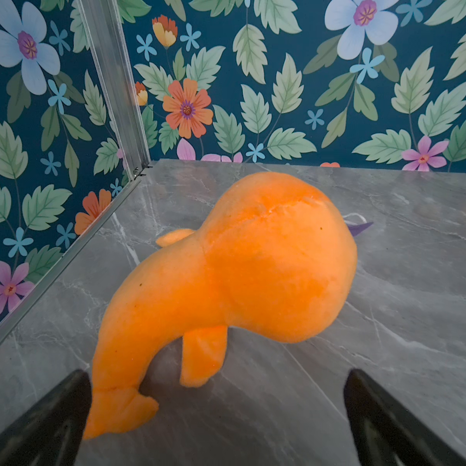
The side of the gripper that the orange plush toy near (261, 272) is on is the right.
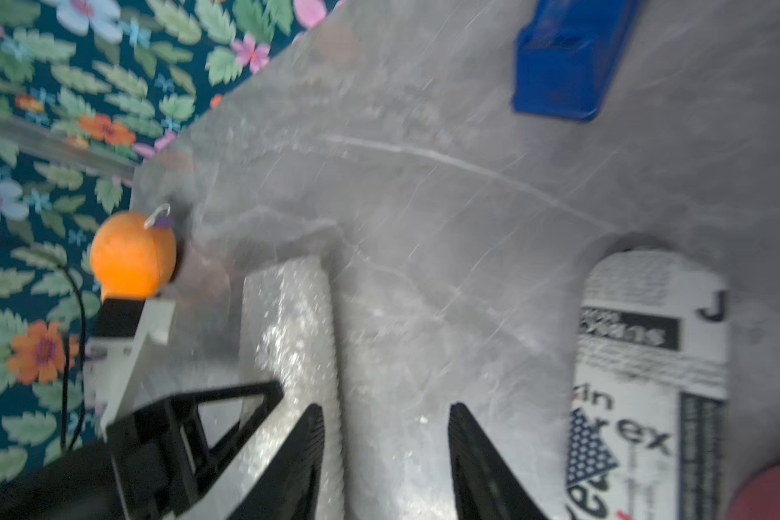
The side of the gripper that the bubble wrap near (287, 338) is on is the left.
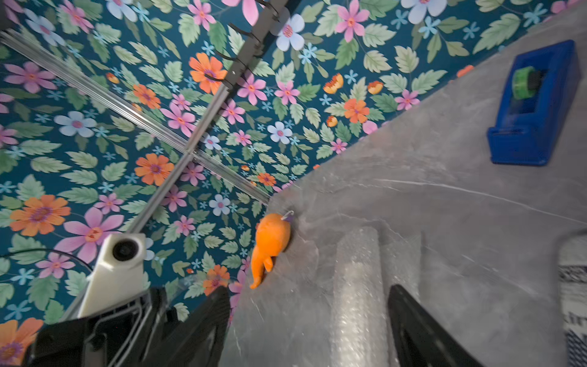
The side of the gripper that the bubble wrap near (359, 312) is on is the right.
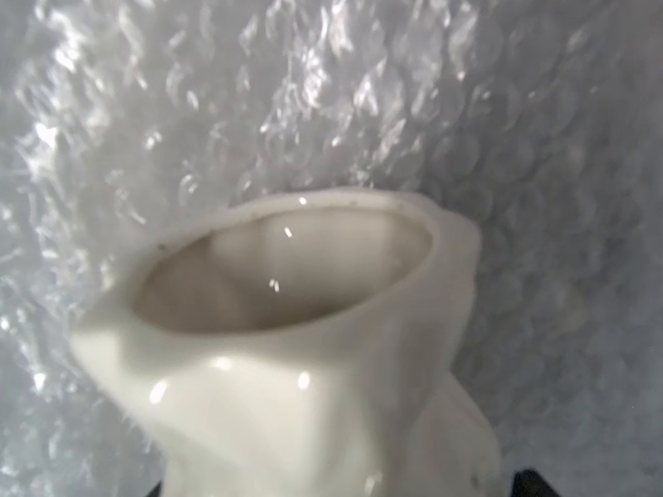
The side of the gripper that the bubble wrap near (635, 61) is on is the right.
